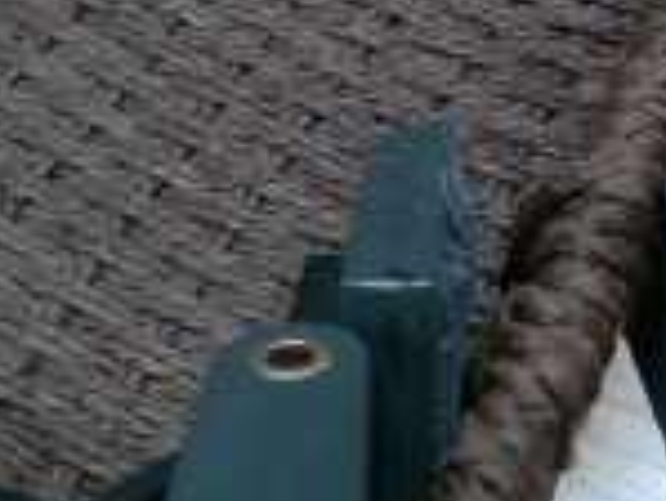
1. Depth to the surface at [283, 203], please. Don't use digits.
twenty-two centimetres
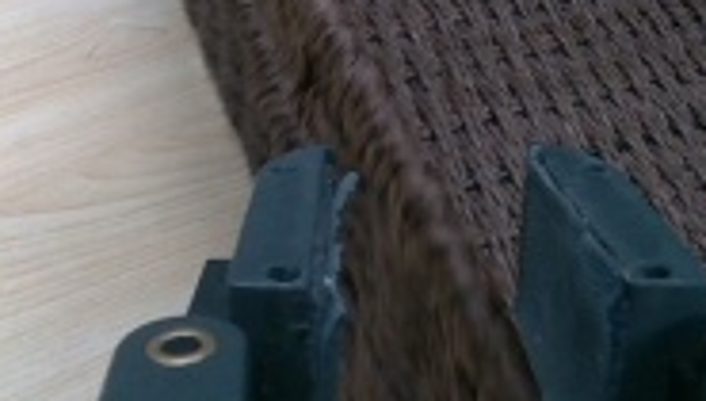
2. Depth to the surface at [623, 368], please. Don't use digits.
eight centimetres
